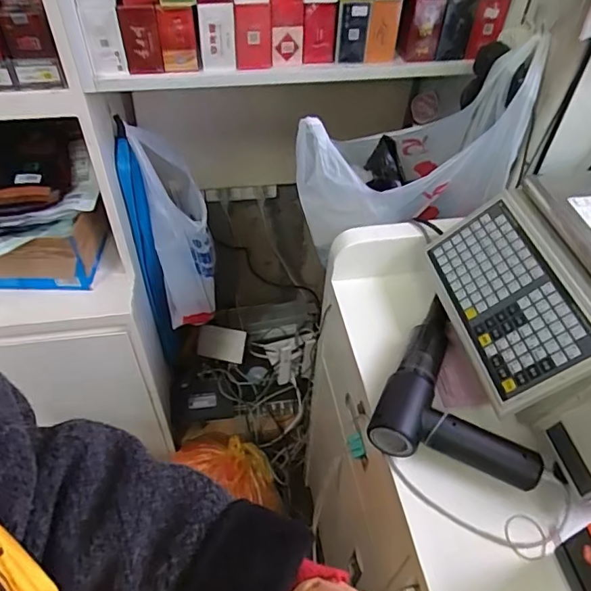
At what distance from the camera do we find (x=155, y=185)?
0.93 m

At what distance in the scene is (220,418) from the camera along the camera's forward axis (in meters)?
1.31

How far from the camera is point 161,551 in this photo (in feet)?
1.00

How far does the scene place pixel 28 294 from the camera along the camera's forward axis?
0.91m

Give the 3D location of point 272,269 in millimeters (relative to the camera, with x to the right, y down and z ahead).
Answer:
(-64, -74, 1459)

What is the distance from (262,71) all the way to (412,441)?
53.8cm

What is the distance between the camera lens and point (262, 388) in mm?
1304

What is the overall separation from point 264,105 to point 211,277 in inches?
14.01

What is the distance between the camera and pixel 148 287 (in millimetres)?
1153

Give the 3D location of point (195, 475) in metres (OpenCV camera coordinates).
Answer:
(-0.068, 0.121, 0.345)

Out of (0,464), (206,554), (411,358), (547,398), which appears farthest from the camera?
(411,358)

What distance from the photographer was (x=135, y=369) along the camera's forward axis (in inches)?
39.95

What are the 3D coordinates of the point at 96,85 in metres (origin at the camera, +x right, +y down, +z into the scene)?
(-0.275, -0.290, 0.708)

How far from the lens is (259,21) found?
681 mm

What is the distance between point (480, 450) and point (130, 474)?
1.307 ft

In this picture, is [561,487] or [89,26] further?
[89,26]

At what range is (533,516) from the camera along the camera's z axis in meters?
0.56

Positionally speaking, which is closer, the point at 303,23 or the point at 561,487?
the point at 561,487

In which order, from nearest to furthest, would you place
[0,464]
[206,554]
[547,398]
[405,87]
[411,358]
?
[0,464], [206,554], [547,398], [411,358], [405,87]

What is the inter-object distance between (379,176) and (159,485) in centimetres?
56.9

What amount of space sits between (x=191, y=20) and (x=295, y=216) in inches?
25.71

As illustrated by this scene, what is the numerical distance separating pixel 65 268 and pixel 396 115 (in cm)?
71.1
